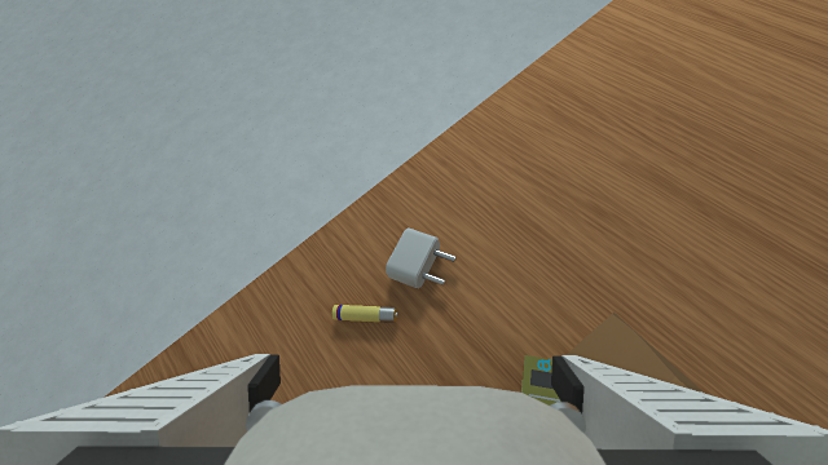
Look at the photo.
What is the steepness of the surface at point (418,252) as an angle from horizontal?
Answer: About 1 degree.
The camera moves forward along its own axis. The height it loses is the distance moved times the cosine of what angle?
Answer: About 31 degrees.
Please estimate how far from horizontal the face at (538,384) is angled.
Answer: About 0 degrees.
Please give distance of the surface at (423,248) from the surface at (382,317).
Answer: About 5.4cm.
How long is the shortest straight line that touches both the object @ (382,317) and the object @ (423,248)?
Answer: About 1.8cm.
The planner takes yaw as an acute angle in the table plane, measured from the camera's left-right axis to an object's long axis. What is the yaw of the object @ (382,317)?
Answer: About 7 degrees.
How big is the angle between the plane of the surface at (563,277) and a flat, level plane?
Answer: About 0 degrees.
